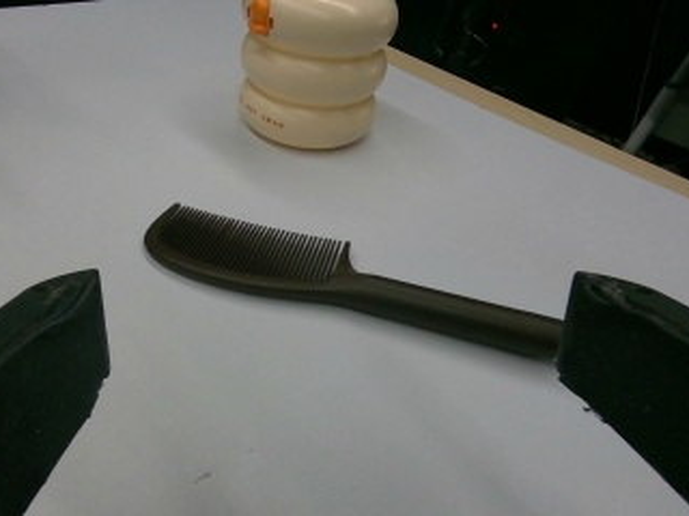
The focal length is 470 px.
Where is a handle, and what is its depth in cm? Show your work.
Location: (507, 327)
Endpoints: (440, 331), (449, 293)
Size in the image = √((449 - 440)² + (331 - 293)²) = 39 px
True size ≈ 1.8 cm
Distance from the camera = focal length · true size / size in the image = 470 · 1.8 / 39 = 21.7 cm
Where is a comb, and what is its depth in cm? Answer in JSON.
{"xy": [252, 259], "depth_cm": 23.4}
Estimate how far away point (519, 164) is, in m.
0.35
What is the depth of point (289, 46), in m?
0.28
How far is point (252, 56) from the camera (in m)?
0.30
